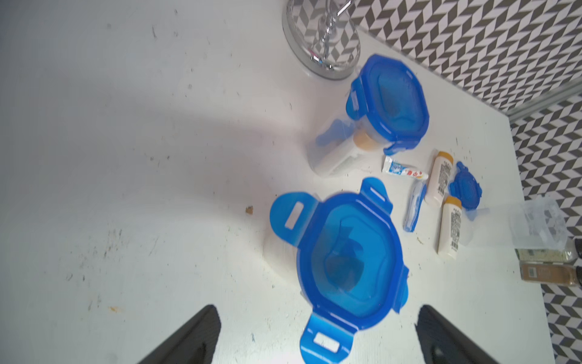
**Question:** Estimate the real-world distance between the table at <126, 158> and the white bottle at <440, 176>.
**Answer:** 494 millimetres.

**Question:** How far away from the viewer does the toothbrush at <414, 205> sit?
**Answer:** 386 millimetres.

**Question:** Quick one: depth of the white-blue toothpaste tube at <405, 170>?
**Answer:** 382 millimetres.

**Question:** At what distance from the camera does the table at <126, 158> appear?
**Answer:** 217 millimetres.

**Question:** Which is closer to the camera if you compare the spot at <372, 239> and the spot at <479, 250>?
**Answer:** The spot at <372, 239>.

**Question:** Looking from the camera, how much further away is the spot at <269, 339> than the spot at <369, 72>?
**Answer:** 50 millimetres.

